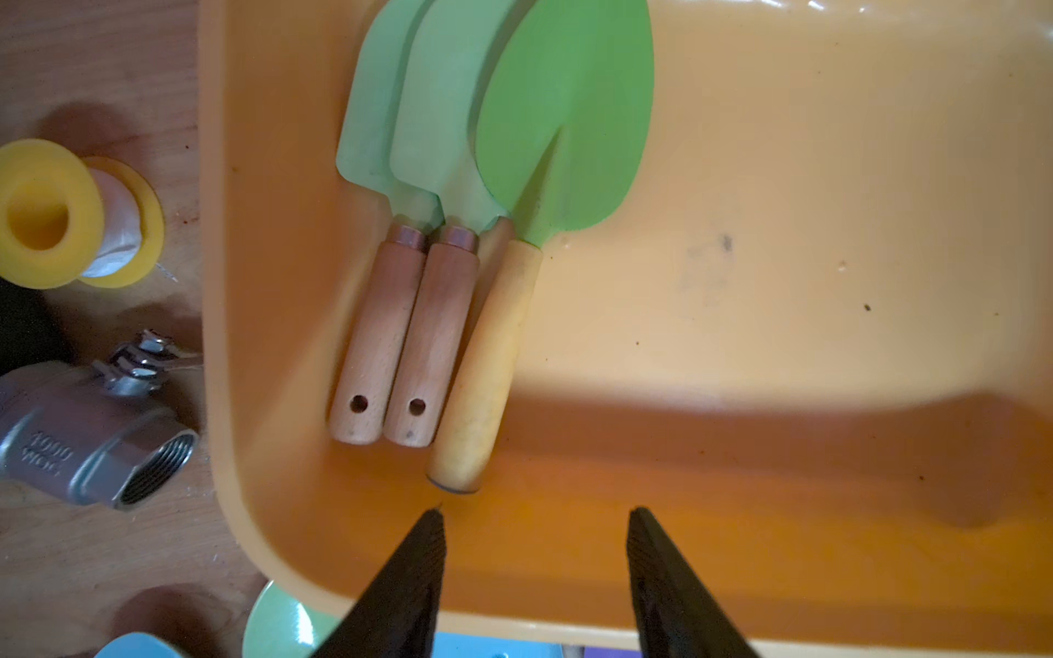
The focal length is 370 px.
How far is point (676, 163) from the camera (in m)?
0.170
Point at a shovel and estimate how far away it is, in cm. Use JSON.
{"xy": [565, 115], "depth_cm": 15.4}
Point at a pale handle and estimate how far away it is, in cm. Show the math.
Pixel: (466, 437)
Endpoints: (462, 358), (513, 374)
Span in the image = sqrt((513 - 462)^2 + (374 - 358)^2) = 53 px
True span: about 2.2 cm
Depth = focal length * true span / span in the image = 370 * 2.2 / 53 = 15.4 cm
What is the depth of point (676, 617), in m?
0.062
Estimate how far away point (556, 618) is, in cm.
11.4
